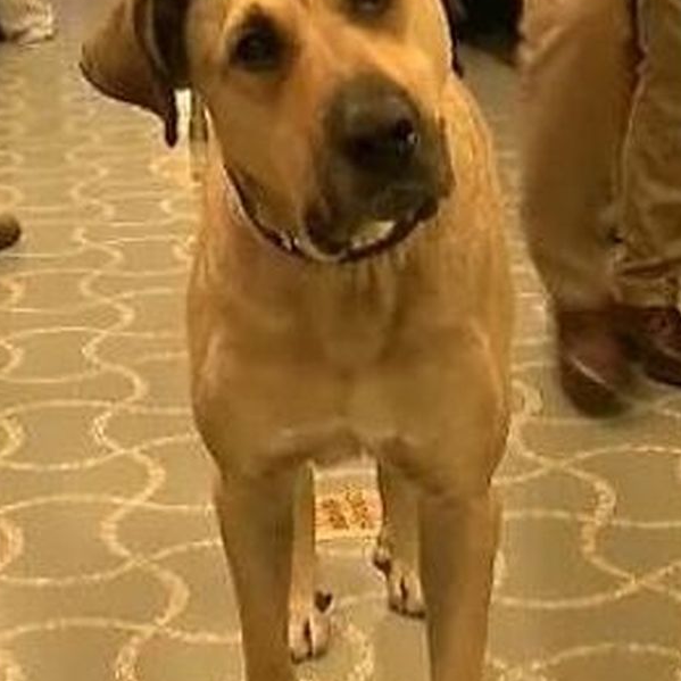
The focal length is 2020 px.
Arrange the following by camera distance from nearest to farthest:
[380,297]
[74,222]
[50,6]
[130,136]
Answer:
[380,297] → [74,222] → [130,136] → [50,6]

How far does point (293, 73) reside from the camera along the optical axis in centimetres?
161

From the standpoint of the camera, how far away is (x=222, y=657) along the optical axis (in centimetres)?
232

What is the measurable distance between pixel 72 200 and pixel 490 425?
2.93 meters

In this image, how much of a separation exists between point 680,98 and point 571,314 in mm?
399

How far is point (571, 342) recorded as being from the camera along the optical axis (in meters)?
3.10

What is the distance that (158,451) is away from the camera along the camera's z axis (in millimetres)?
2993

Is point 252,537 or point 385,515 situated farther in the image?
point 385,515

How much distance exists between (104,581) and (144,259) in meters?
1.58

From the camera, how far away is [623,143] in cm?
325

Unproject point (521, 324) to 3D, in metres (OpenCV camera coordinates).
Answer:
(0.31, -0.03, 3.50)

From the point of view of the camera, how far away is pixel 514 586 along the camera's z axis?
8.16ft

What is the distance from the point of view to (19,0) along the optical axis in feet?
22.8

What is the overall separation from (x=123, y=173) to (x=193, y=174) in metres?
0.19

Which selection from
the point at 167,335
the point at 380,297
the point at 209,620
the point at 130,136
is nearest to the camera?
the point at 380,297

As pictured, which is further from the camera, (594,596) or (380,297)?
(594,596)

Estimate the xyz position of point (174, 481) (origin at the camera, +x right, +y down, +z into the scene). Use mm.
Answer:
(-236, 201, 2873)

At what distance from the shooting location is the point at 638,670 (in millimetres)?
2258

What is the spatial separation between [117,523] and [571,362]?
2.53 ft

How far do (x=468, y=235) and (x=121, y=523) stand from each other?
1.06 m

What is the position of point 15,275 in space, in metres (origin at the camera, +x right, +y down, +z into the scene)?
(-0.65, -0.13, 3.99)

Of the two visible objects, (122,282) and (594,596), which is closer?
(594,596)

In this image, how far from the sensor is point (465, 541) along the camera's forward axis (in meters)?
1.77
